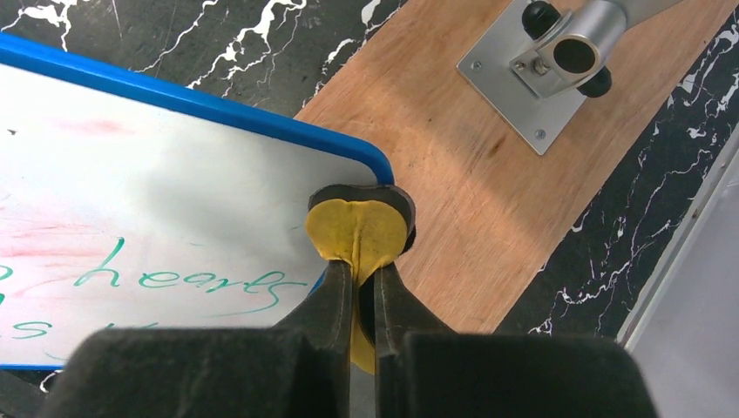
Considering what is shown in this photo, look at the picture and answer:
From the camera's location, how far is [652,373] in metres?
0.346

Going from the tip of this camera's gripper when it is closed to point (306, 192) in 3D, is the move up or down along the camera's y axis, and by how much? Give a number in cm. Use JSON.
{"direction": "up", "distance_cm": 2.5}

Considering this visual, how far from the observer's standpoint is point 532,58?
279 millimetres

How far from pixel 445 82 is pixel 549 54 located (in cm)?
7.3

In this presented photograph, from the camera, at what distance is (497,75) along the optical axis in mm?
294

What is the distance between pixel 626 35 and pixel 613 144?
0.097 m

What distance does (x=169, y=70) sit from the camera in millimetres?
252

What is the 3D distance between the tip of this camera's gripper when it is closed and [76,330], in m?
0.145

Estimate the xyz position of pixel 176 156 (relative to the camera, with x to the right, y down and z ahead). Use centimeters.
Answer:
(-5.8, -1.7, 11.2)

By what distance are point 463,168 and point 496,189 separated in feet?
0.107

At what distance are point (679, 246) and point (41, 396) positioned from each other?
0.528 meters

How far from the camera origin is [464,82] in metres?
0.291

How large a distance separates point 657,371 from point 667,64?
0.281 metres

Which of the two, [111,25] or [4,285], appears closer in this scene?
[4,285]

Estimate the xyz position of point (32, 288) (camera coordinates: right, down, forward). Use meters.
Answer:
(-0.138, 0.031, 0.153)

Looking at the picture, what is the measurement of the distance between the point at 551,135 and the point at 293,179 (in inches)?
10.08

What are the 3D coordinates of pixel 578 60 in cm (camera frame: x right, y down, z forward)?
(13.9, -10.2, 25.0)

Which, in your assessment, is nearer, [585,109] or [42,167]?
[42,167]

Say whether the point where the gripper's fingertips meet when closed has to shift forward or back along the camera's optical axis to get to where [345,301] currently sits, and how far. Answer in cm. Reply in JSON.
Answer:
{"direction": "back", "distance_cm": 5.4}

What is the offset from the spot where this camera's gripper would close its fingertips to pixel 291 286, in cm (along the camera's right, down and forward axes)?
(-2.8, 1.6, 2.3)

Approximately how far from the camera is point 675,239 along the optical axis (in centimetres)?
36.0

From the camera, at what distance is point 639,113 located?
33.2cm

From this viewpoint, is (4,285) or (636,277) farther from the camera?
(636,277)

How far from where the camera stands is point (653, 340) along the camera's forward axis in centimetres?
35.5

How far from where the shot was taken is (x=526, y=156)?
0.303 m

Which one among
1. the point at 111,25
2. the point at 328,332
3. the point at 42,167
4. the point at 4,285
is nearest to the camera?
the point at 328,332

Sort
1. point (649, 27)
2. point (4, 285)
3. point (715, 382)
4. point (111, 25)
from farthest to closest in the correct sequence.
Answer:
point (649, 27)
point (715, 382)
point (111, 25)
point (4, 285)
